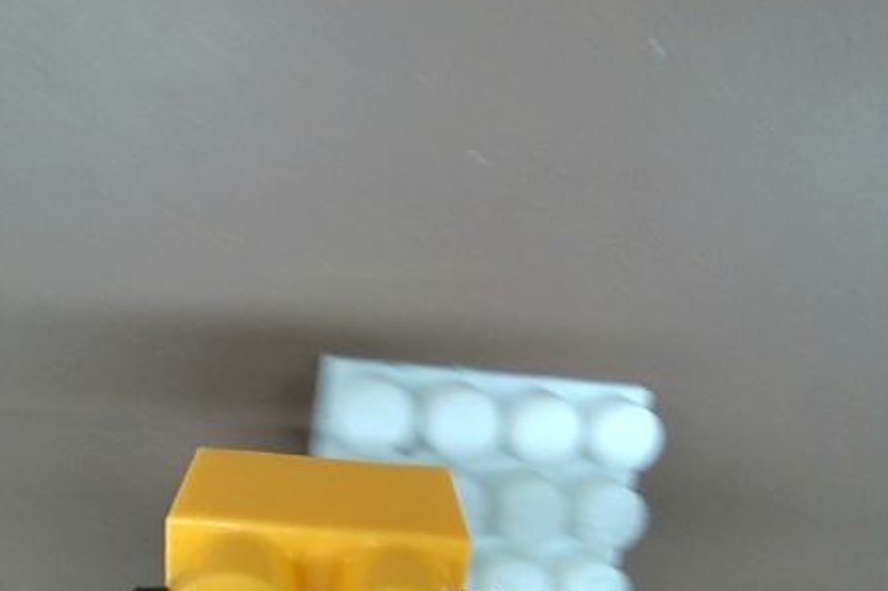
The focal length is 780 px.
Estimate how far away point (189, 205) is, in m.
0.267
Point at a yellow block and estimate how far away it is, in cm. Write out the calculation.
Location: (297, 555)
Opposite edges: (168, 570), (462, 588)
Apparent size = sqrt((462 - 168)^2 + (588 - 570)^2) = 295 px
Physical size: about 6.0 cm
Distance from the camera = focal length * physical size / apparent size = 780 * 6.0 / 295 = 15.9 cm
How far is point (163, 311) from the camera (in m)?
0.272
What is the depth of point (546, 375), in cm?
30.5
